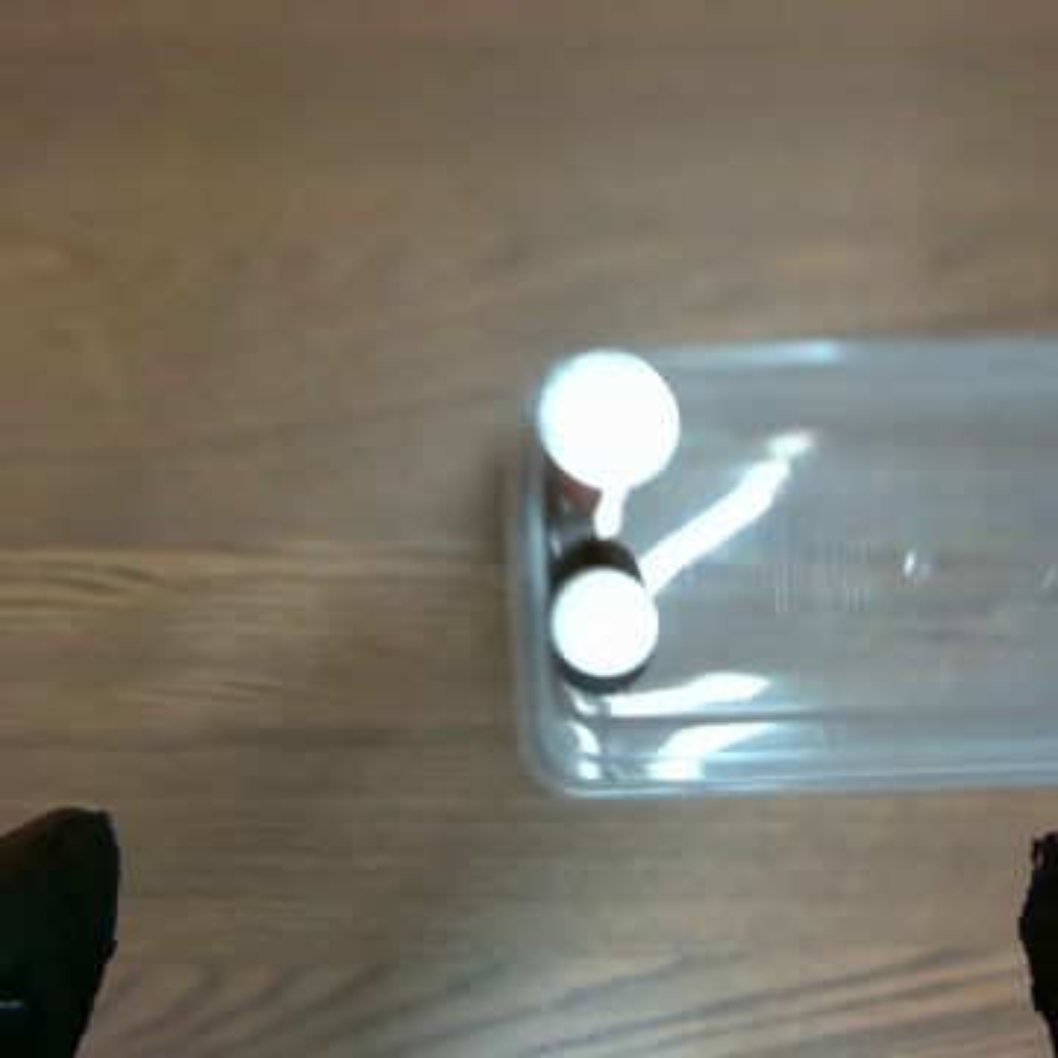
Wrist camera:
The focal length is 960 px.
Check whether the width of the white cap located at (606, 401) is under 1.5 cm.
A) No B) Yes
A

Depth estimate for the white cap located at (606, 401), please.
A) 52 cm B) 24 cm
B

